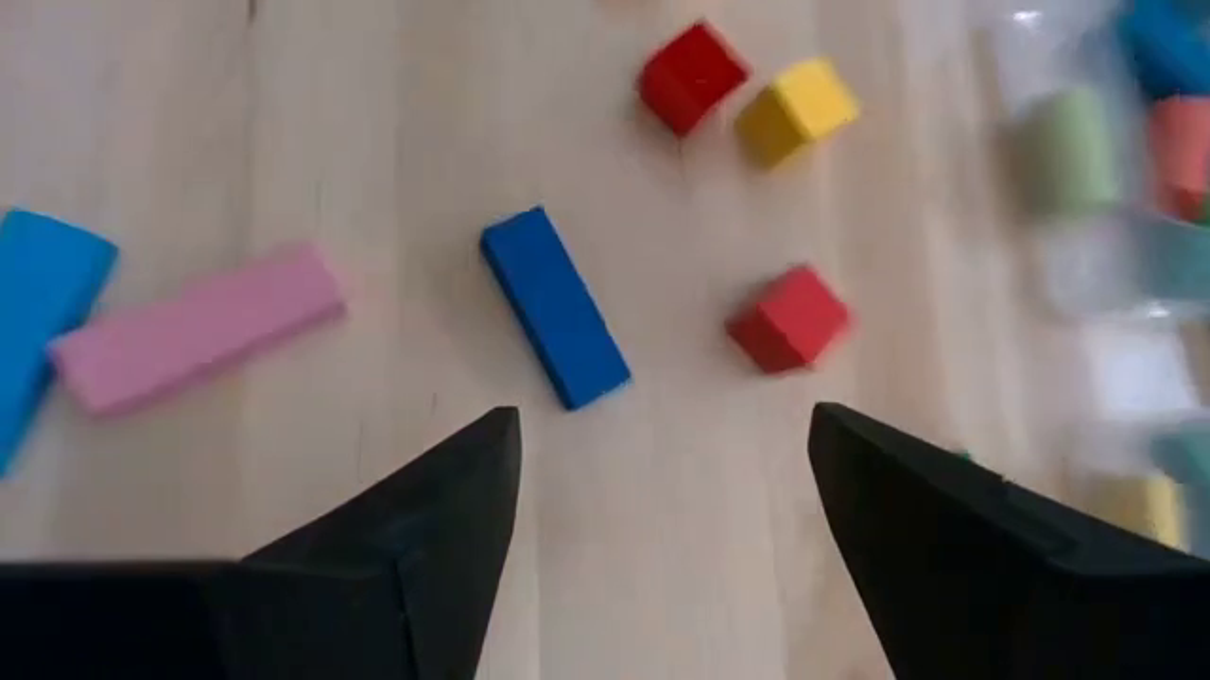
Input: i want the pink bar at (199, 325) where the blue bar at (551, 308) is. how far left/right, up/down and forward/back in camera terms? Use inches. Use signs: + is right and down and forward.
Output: (4.1, -0.3, 1.3)
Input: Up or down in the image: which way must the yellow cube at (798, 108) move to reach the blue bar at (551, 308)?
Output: down
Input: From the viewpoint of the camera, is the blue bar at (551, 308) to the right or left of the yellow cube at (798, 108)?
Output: left
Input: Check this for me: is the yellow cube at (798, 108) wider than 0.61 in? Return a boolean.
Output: true
